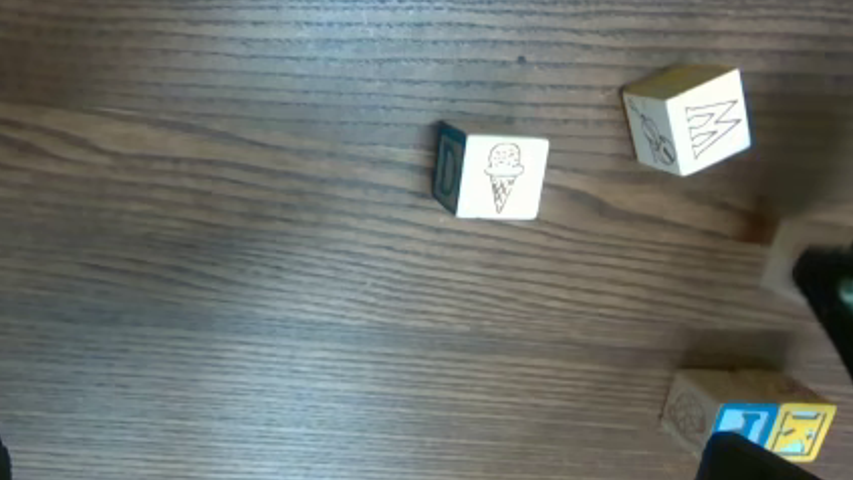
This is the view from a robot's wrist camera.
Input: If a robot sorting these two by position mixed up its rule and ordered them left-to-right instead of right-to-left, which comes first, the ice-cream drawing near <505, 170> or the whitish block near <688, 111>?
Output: The ice-cream drawing.
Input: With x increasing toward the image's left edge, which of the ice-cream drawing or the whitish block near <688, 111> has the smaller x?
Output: The whitish block.
